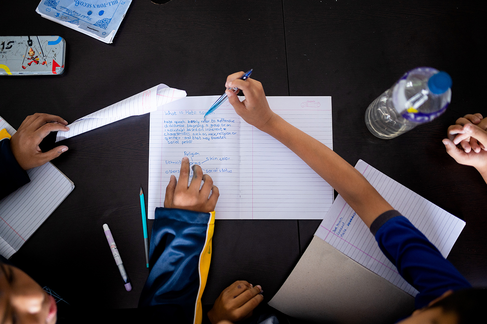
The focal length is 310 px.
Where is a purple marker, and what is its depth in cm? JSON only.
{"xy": [117, 257], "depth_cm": 58.1}
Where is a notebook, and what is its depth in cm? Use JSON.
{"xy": [241, 157], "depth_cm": 61.7}
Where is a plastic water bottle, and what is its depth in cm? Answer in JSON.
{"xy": [409, 102], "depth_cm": 52.1}
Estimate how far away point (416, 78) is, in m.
0.568
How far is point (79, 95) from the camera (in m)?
0.635
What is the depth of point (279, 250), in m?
0.592
